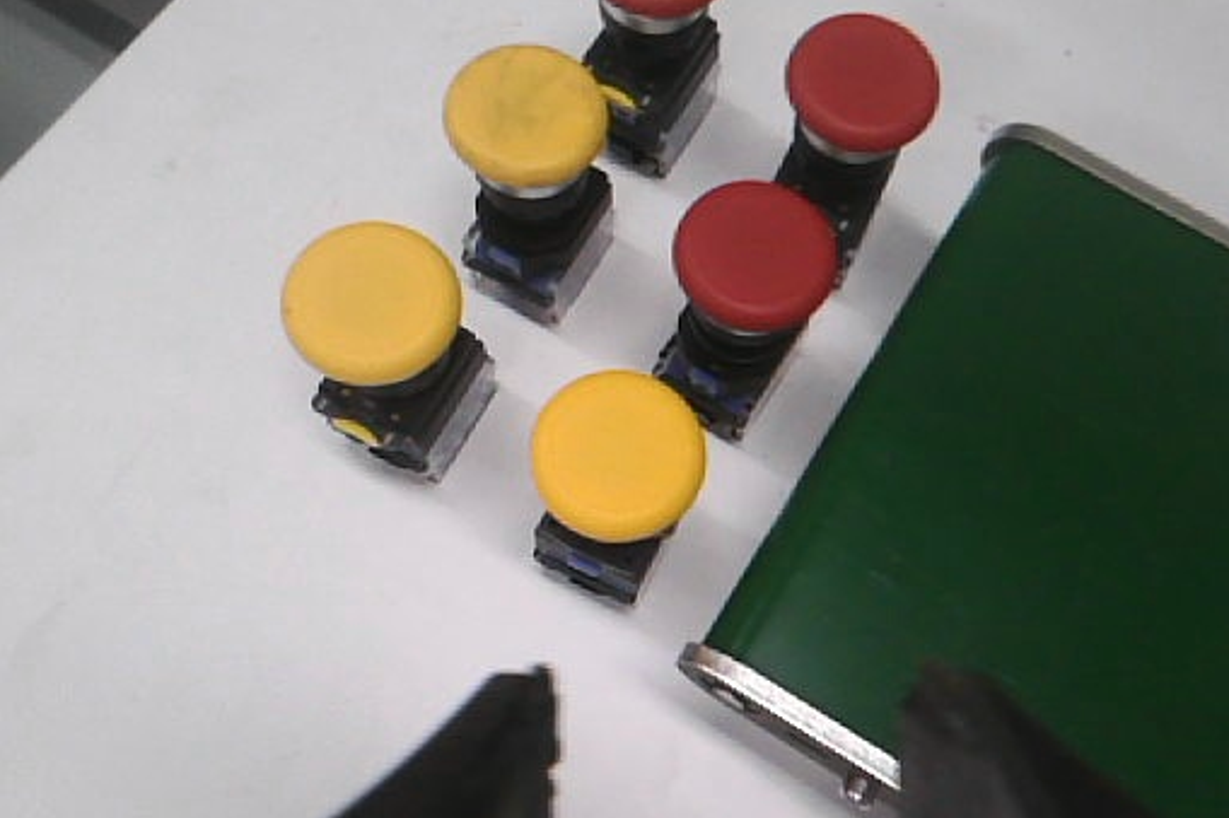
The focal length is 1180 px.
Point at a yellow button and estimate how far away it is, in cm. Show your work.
Pixel: (616, 437)
Edges: (532, 457), (703, 457)
Size in the image = 703 − 532 = 171 px
Real size ≈ 3.7 cm
Depth = focal length × real size ÷ size in the image = 1180 × 3.7 ÷ 171 = 25.5 cm
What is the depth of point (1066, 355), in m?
0.276
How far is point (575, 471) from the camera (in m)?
0.251
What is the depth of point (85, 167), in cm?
34.3
